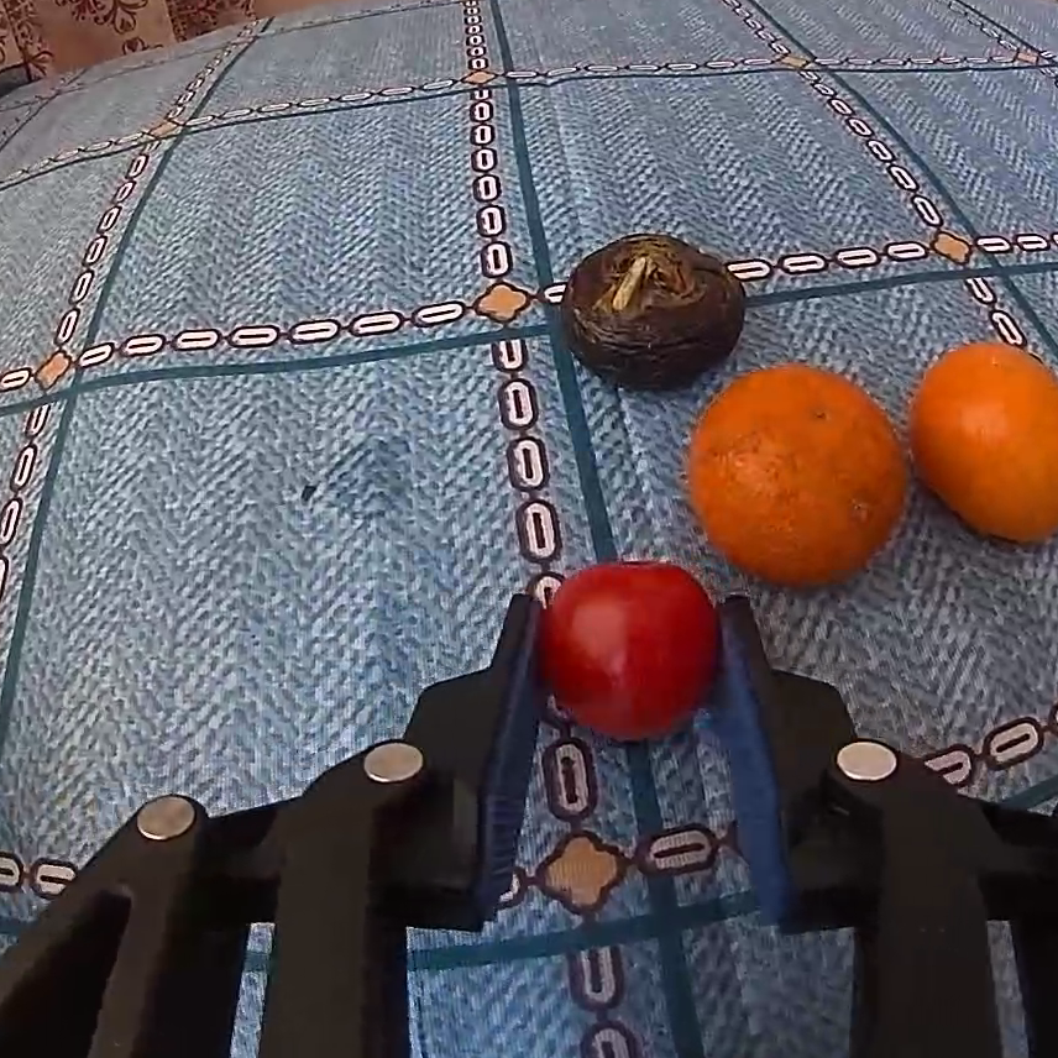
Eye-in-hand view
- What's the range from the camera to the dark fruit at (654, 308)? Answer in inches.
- Around 6.1 inches.
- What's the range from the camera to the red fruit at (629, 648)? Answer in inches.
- Around 4.2 inches.
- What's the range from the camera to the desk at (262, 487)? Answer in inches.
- Around 5.8 inches.
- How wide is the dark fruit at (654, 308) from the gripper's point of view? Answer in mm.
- I'd put it at 39 millimeters.
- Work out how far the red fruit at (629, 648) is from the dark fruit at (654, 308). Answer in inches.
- Around 2.9 inches, point to point.
